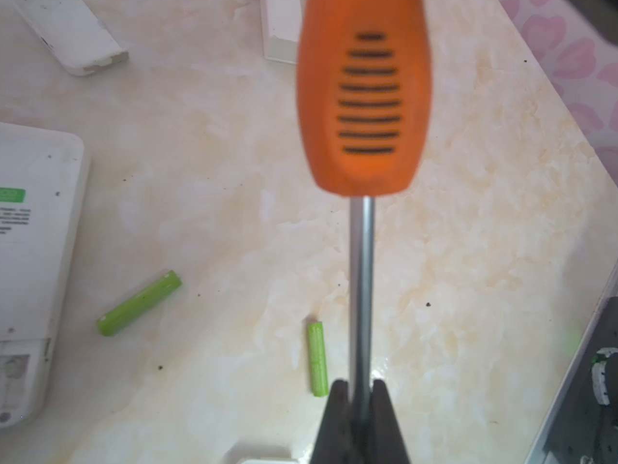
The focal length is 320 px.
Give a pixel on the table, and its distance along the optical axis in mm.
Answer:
(457,225), 294 mm

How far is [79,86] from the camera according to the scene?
0.739ft

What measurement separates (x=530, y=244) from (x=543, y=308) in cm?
6.3

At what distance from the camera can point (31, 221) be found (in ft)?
0.613

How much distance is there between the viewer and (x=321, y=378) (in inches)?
8.59

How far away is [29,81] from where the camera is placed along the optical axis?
21.8 centimetres

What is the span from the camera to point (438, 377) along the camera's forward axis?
0.252 meters

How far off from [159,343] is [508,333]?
0.284 m

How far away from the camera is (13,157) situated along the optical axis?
19.1 cm

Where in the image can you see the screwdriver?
(363,73)

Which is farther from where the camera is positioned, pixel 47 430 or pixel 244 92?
pixel 244 92

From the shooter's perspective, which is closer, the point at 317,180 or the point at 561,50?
the point at 317,180

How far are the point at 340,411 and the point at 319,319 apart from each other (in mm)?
156

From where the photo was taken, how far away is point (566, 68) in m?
0.441

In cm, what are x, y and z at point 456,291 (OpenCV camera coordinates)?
(13.3, 5.0, 27.7)

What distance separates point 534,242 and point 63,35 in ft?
1.417

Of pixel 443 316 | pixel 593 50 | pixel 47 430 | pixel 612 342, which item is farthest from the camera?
pixel 593 50

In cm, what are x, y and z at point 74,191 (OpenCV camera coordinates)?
(-12.4, -2.1, 19.6)

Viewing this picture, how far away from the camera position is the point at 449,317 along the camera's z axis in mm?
268
